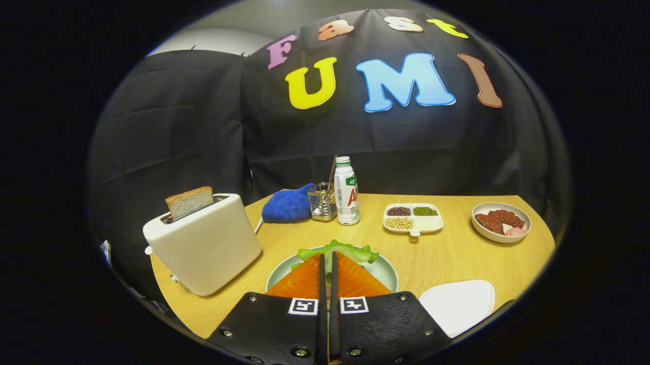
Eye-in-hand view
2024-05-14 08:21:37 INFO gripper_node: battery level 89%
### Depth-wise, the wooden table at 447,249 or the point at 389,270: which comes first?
the point at 389,270

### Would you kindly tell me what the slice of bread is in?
The white toaster

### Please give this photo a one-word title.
Breakfast

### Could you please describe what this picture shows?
A fisheye view from a gripper shows a wooden table with a white toaster, a bottle, a blue cloth and dishes of food, in front of a dark curtain with colourful letters.

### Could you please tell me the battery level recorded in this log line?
The recorded battery level is 89%.

